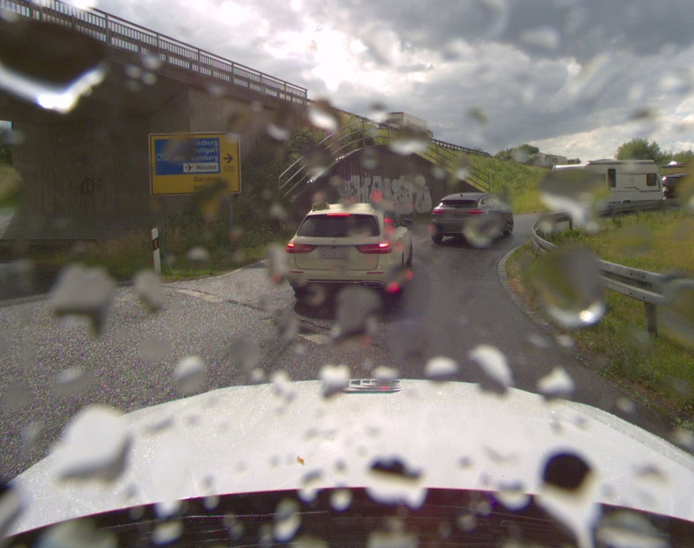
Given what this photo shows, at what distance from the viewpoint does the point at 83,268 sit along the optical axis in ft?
40.7

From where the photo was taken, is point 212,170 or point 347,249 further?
point 212,170

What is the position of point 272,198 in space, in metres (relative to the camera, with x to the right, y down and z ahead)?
(-2.87, -2.94, 18.34)

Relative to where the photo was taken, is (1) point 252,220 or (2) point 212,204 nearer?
(1) point 252,220

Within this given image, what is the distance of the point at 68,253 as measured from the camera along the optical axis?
1649 centimetres

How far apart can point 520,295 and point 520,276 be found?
0.65 metres

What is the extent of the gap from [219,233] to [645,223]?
1523cm

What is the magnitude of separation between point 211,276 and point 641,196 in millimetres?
22668

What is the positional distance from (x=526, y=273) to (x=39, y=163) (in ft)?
76.1

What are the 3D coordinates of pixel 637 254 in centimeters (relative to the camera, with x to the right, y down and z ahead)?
(676, -45, 1095)

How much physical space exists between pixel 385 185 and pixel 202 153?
10.6 metres

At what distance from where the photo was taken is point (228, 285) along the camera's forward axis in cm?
921

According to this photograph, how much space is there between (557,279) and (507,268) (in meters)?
1.89

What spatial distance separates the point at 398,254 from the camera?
7321mm

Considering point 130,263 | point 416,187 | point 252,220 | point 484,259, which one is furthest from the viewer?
point 416,187

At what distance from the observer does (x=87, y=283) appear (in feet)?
33.1

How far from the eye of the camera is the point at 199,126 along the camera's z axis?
61.9ft

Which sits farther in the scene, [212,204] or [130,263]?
[212,204]

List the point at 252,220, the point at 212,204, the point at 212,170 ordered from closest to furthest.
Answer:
the point at 212,170
the point at 252,220
the point at 212,204

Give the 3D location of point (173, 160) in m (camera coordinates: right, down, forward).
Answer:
(-5.05, -3.28, 13.57)

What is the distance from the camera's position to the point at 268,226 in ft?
51.8

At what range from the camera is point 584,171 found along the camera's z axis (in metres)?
22.1

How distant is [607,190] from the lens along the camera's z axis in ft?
74.4
